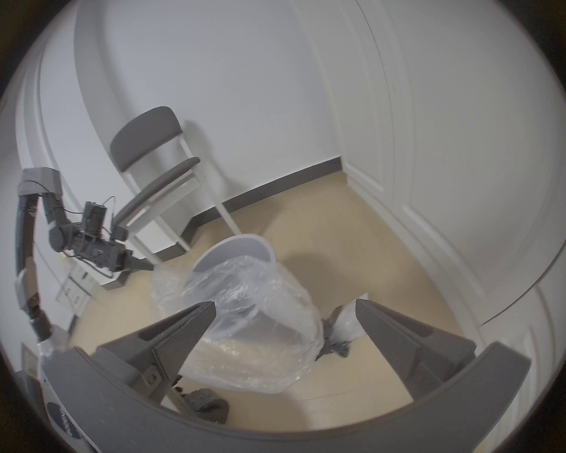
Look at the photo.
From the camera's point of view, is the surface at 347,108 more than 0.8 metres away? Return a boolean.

false

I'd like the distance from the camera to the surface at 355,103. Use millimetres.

around 362 millimetres

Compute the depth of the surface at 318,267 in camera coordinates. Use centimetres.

around 49 centimetres

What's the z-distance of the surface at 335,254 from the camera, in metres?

around 0.50 metres

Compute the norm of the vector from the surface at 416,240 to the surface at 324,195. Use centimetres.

around 51 centimetres

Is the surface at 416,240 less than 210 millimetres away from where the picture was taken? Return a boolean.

false

